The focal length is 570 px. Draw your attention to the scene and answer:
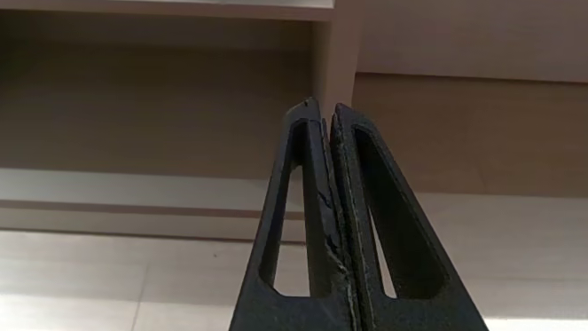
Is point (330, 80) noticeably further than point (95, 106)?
No

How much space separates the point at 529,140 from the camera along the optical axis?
1.187 metres

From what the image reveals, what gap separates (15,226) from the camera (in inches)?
37.19

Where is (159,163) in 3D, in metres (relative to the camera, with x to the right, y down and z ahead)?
(-0.231, -0.004, 0.984)

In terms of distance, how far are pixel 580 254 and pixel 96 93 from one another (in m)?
0.925

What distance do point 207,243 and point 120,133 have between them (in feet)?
0.870

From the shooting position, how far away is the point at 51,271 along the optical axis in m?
0.900

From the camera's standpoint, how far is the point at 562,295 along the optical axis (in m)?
0.914

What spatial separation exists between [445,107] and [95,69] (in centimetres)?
75.0

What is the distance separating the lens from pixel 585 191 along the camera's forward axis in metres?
1.084

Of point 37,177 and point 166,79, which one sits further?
point 166,79

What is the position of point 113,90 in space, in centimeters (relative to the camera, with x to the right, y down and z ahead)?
(-35.6, -15.0, 112.7)

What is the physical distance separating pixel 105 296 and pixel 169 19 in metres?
0.622

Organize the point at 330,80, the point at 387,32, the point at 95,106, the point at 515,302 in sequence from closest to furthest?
the point at 330,80
the point at 515,302
the point at 95,106
the point at 387,32

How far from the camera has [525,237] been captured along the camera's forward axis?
0.998 metres

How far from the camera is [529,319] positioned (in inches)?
34.61

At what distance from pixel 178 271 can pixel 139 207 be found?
4.70 inches

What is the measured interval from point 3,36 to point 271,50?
595mm

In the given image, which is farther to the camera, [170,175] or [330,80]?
[170,175]

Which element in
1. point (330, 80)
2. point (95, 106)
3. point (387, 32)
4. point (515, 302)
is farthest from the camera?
point (387, 32)

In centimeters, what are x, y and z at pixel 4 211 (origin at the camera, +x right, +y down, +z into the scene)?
(-46.6, 7.4, 92.1)

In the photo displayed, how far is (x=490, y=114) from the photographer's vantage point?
1247mm

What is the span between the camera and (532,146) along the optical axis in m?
1.173
